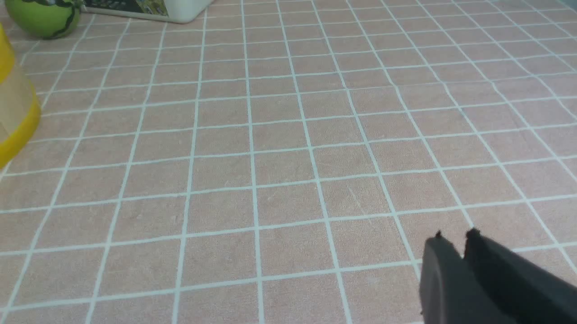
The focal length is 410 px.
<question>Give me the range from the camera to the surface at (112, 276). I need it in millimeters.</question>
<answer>Roughly 255 mm</answer>
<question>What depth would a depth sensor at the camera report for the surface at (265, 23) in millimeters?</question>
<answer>Roughly 522 mm</answer>
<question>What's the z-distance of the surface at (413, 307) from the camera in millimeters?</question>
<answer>Roughly 237 mm</answer>
